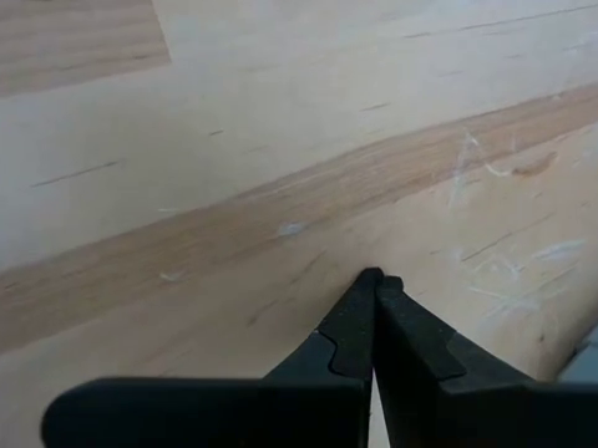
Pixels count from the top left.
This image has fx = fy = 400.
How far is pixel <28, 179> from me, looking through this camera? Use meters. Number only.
0.08
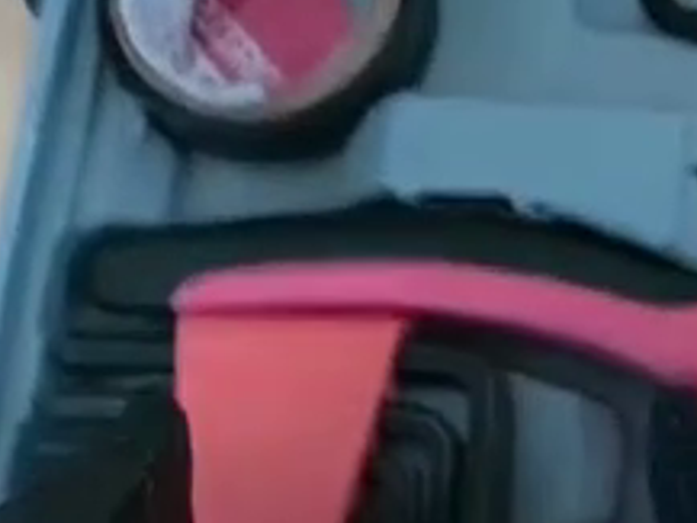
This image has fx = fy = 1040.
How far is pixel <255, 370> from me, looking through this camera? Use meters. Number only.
0.12
